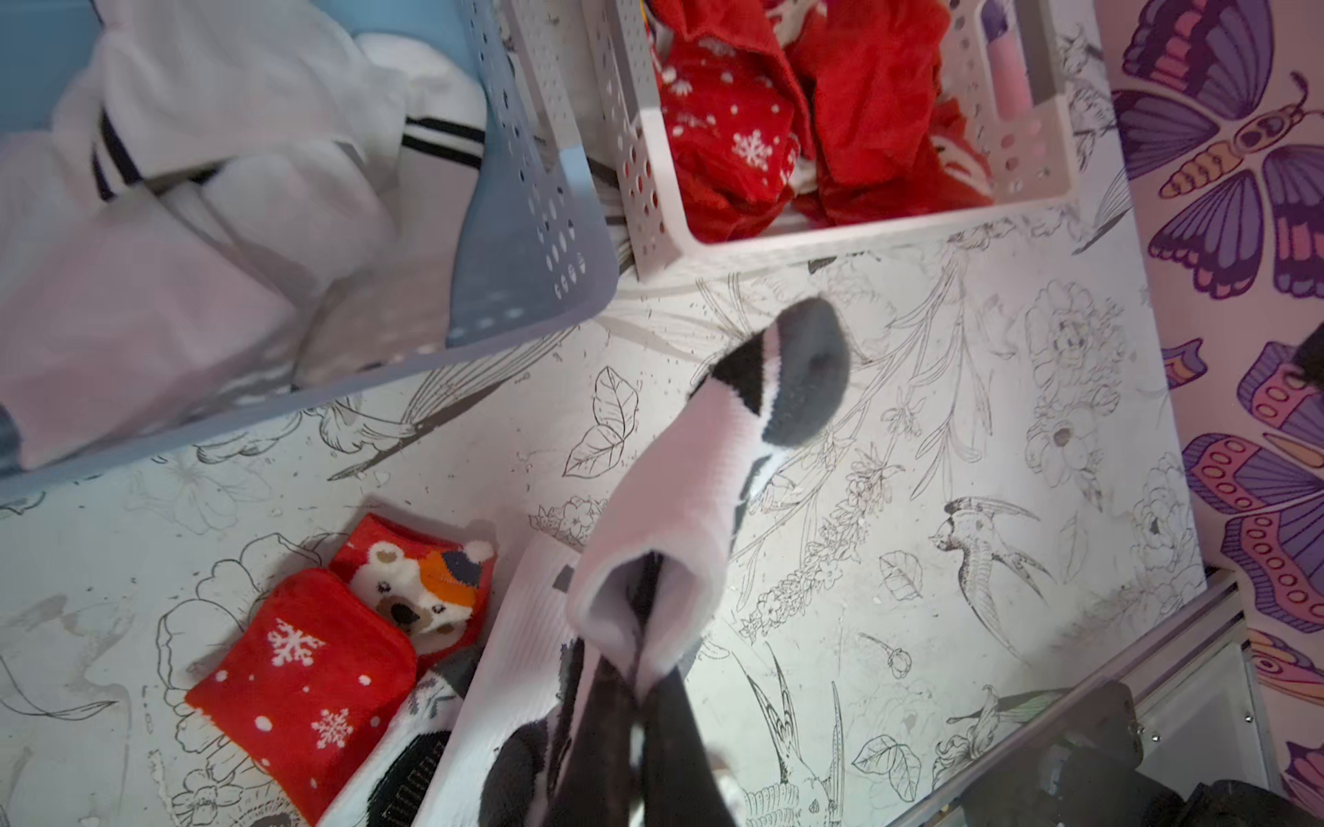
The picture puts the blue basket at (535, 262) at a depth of 10.3 inches.
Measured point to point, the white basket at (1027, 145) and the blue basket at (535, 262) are 13.2 inches apart.
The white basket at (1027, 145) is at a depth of 12.3 inches.
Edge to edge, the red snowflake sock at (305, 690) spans 3.0 inches.
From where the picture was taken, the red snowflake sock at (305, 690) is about 8.2 inches away.
